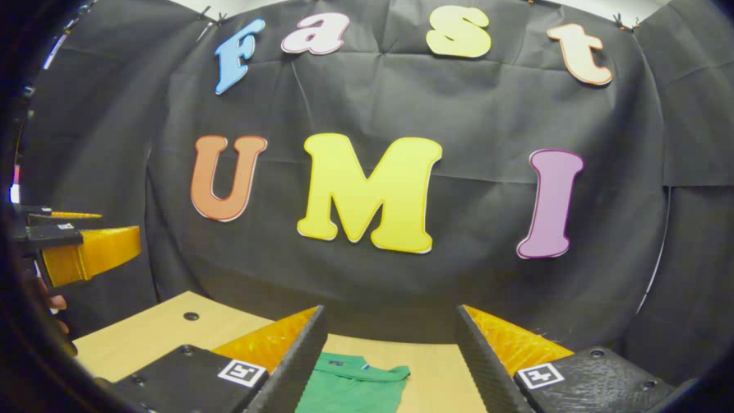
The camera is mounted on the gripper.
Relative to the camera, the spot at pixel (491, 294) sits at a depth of fifty-eight centimetres.
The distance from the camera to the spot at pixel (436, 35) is sixty-five centimetres.
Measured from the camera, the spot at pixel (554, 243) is fifty-two centimetres away.
